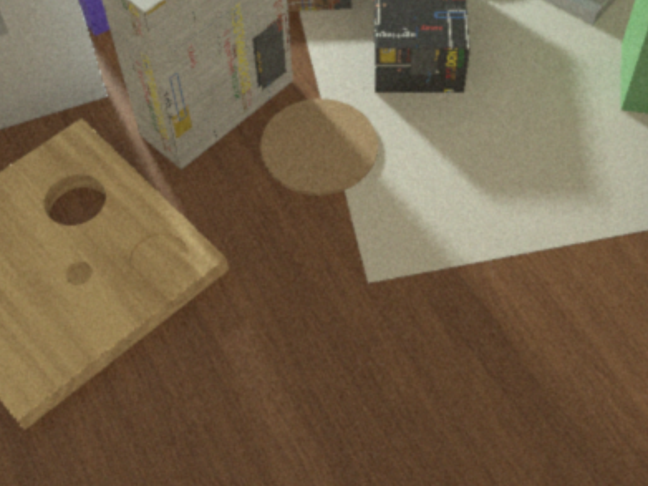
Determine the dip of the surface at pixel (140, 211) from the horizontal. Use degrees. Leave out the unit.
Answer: 0
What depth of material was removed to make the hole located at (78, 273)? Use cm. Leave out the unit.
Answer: 0.7
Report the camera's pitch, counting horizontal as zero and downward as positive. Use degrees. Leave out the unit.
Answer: 58
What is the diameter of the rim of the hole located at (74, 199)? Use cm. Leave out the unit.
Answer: 4.3
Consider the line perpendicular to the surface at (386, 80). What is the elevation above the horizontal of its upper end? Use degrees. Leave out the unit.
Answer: 0
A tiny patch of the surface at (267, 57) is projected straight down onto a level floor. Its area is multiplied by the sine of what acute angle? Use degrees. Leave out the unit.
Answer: 0
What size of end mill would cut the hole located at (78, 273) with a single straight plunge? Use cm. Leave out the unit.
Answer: 1.8
